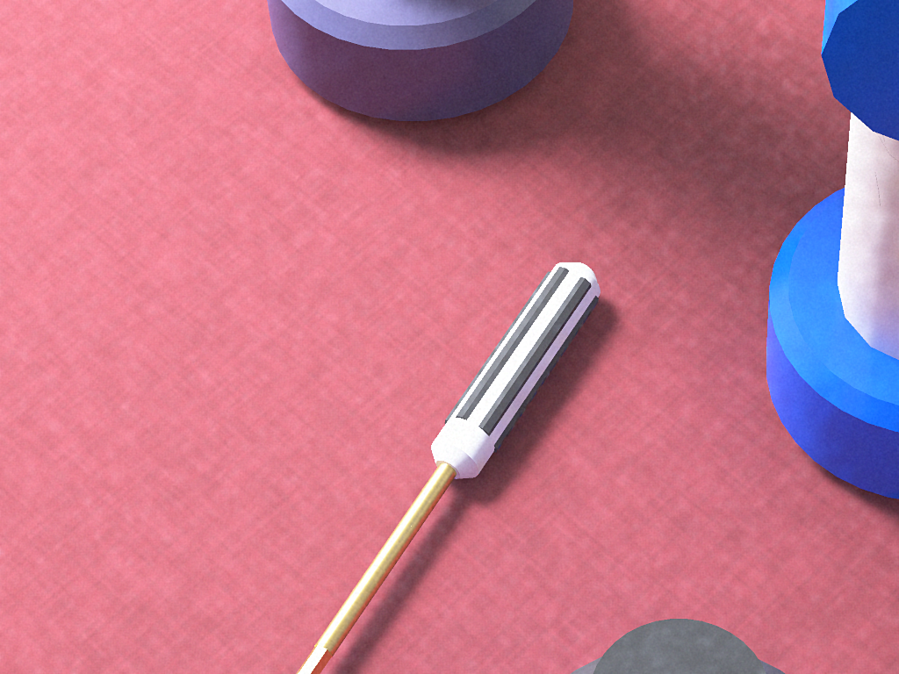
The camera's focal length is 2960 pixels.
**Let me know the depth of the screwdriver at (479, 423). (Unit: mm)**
659 mm

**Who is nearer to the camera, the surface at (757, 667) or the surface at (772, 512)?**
the surface at (757, 667)

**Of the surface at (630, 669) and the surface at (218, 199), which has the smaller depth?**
the surface at (630, 669)

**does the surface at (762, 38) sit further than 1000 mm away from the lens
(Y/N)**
N

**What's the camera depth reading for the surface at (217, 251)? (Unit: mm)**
706 mm

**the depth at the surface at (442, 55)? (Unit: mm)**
700 mm

